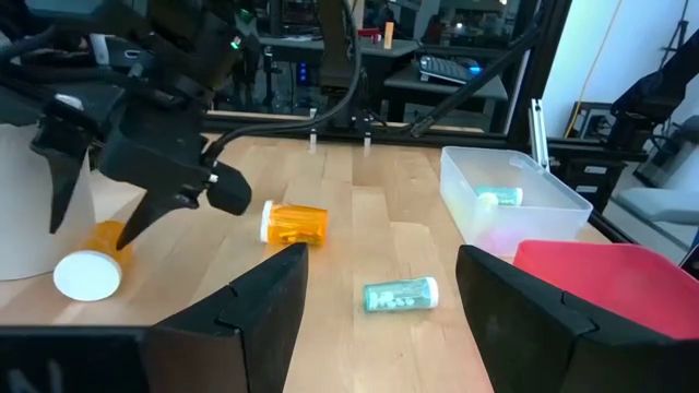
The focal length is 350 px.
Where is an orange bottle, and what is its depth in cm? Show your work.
Pixel: (295, 224)
Edges: (262, 220), (326, 230)
Size in pixels = sqrt((326 - 262)^2 + (230 - 220)^2) = 65 px
True size ≈ 6.9 cm
Depth = focal length * true size / size in pixels = 350 * 6.9 / 65 = 37.2 cm
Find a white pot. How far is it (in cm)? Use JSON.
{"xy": [33, 249], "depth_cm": 30.5}
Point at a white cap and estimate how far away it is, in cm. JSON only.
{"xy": [89, 271], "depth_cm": 28.2}
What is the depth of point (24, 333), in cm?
3.5
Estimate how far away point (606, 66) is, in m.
2.15
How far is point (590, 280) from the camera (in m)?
0.31
